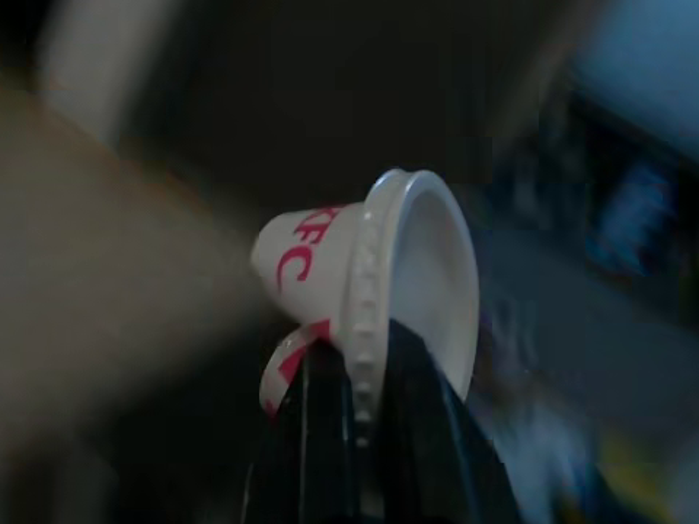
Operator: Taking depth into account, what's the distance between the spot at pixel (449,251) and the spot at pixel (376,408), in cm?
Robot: 5.9
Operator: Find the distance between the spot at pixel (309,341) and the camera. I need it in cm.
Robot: 10.0
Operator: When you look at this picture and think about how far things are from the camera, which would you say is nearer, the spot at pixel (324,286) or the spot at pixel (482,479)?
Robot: spot at pixel (482,479)
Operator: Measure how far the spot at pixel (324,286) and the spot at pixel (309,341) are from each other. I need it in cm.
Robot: 1.0
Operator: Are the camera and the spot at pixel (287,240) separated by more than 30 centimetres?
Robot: no
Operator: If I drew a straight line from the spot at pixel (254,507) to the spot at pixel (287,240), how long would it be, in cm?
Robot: 6.0
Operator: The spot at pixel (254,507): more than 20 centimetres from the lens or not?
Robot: no
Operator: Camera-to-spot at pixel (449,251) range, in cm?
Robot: 13.6
